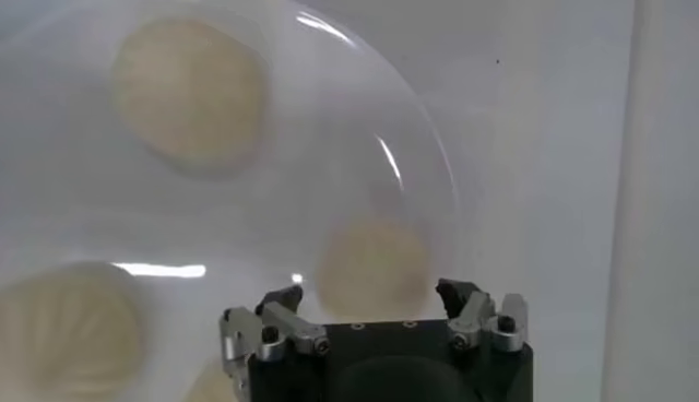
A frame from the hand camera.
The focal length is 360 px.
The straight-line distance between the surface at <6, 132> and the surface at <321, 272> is 20 centimetres.
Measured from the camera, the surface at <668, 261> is 37 centimetres away.
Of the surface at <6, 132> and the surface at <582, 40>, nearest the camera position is the surface at <6, 132>.
